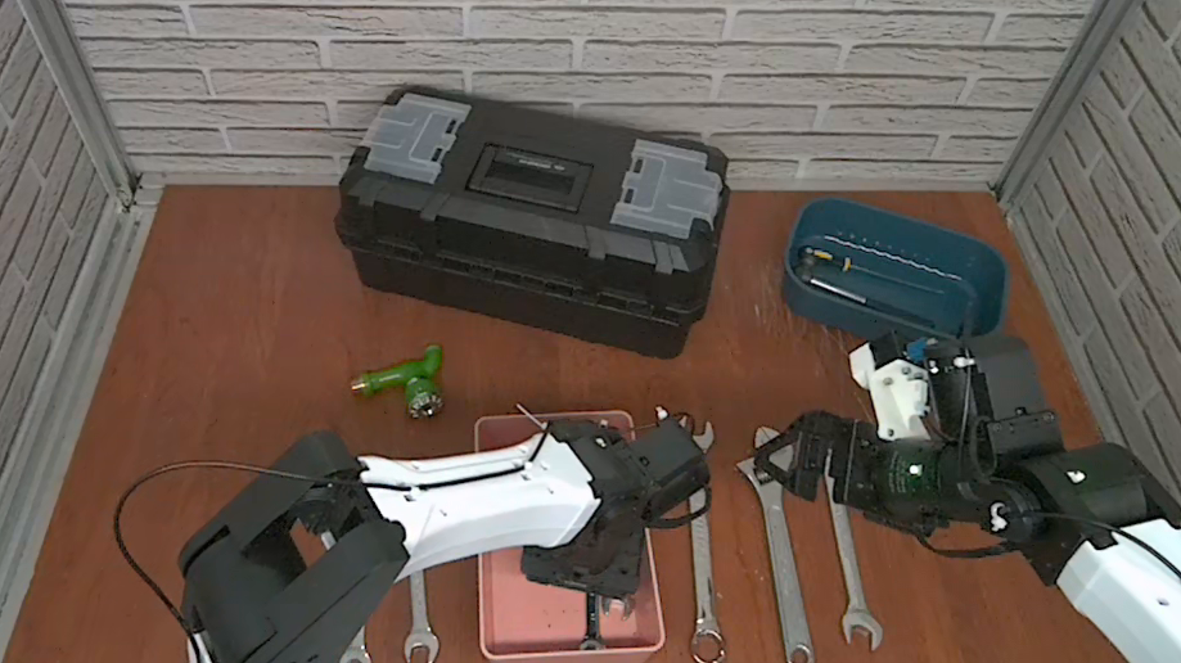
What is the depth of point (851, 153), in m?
1.234
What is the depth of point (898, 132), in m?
1.209
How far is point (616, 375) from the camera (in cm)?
104.8
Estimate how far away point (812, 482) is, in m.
0.700
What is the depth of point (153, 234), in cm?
117.8
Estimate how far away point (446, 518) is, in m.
0.531
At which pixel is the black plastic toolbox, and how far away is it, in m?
(454, 204), 0.972 m
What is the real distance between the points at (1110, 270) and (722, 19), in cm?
53.1
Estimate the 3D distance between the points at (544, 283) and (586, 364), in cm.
12.9
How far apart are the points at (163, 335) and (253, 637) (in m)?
0.671
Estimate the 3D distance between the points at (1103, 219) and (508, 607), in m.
0.810
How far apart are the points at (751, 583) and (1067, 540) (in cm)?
41.0
